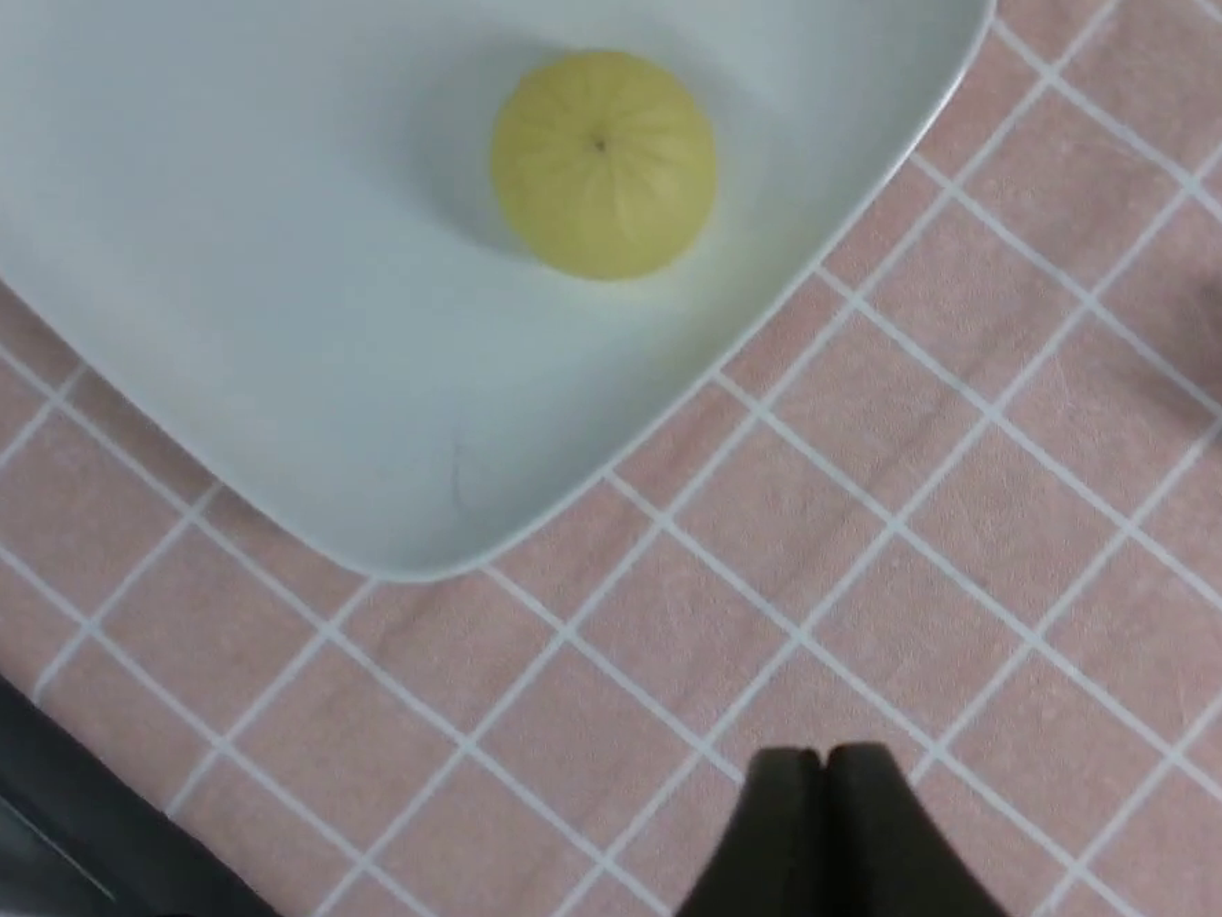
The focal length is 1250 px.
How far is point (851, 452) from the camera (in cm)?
33.6
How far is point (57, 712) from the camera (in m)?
0.340
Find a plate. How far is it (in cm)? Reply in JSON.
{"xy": [205, 274], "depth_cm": 33.9}
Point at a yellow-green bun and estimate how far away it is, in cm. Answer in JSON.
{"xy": [603, 163], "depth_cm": 29.7}
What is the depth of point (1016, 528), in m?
0.335
